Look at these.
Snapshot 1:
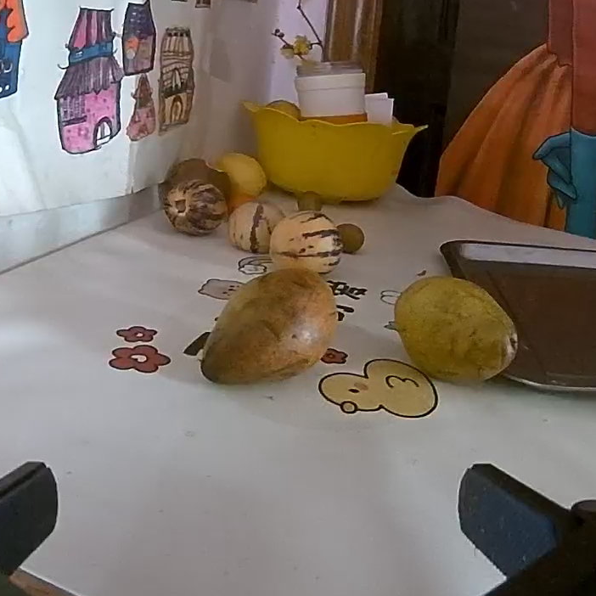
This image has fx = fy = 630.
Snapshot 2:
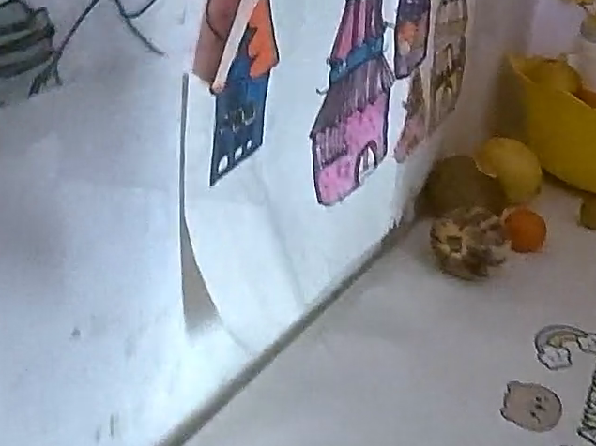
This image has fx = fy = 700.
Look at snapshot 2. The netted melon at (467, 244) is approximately 2.1 inches in width.
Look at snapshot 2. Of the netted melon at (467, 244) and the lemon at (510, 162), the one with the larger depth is the lemon.
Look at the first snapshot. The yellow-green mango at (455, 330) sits 12.3 inches from the camera.
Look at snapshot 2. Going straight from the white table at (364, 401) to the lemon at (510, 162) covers 11.8 inches.
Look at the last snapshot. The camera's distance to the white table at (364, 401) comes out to 14.0 inches.
